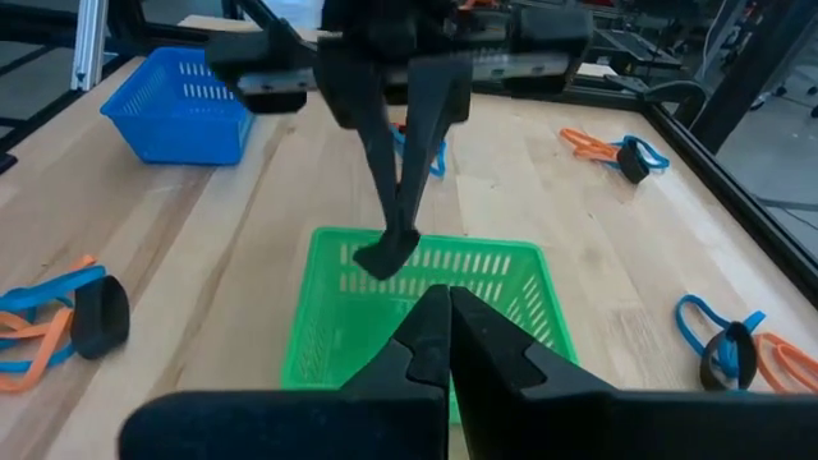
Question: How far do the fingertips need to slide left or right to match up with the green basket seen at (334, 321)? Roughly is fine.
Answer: Left by 0.06 meters

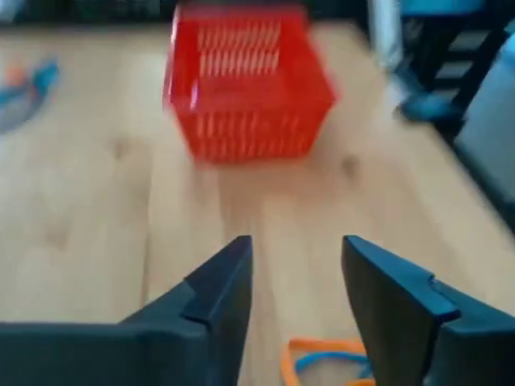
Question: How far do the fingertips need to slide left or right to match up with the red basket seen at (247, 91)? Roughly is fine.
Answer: Left by 0.03 meters

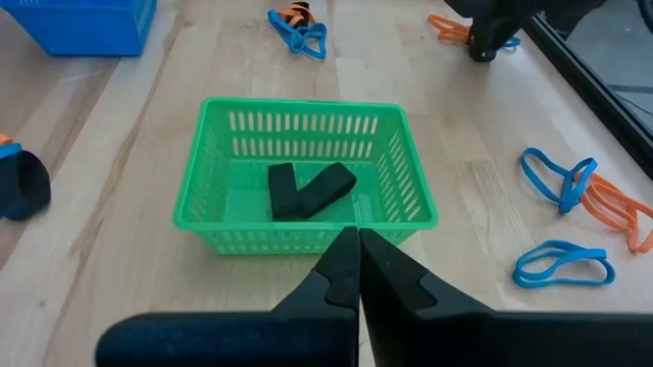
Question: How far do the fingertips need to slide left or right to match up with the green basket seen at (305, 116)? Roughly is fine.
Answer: Left by 0.03 meters

